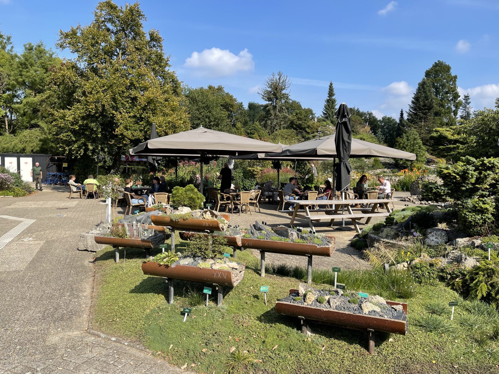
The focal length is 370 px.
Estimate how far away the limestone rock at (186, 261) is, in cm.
451.2
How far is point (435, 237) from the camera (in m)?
6.105
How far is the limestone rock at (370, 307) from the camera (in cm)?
345.5
